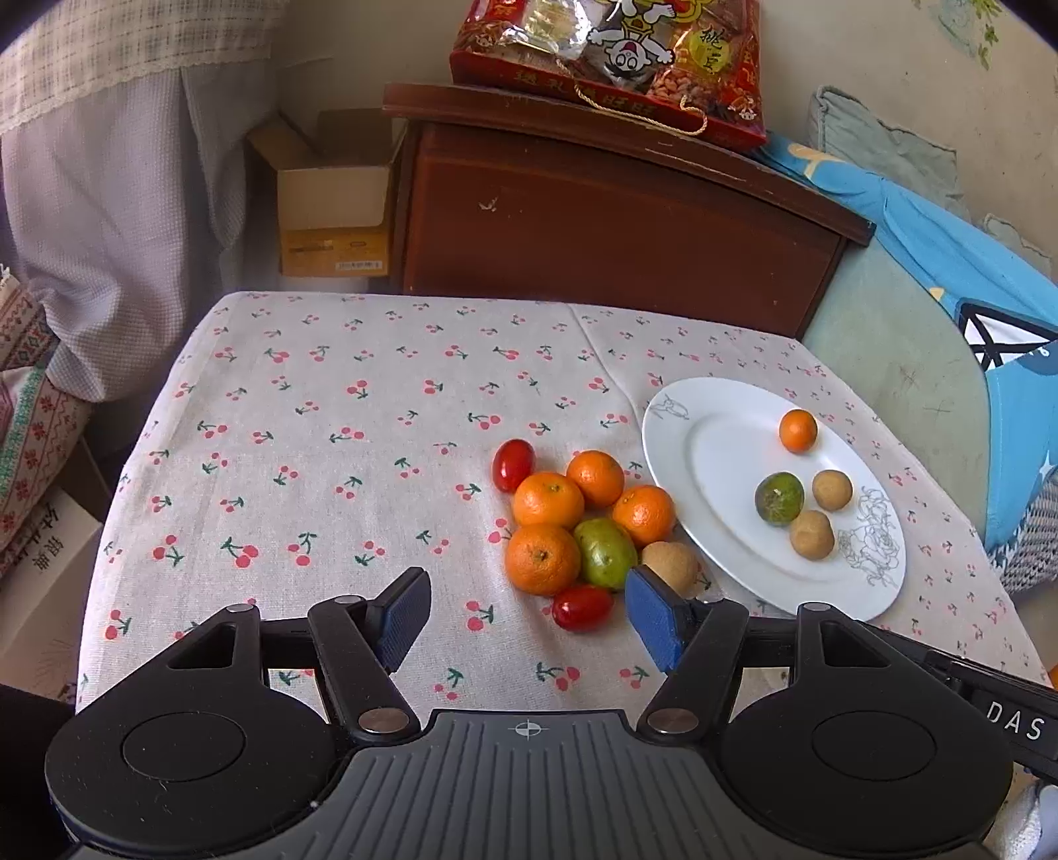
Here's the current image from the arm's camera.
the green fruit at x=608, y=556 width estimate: 2.4 cm
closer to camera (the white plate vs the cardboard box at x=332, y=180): the white plate
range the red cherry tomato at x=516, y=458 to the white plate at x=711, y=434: 14.3 cm
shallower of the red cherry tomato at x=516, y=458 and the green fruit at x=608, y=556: the green fruit
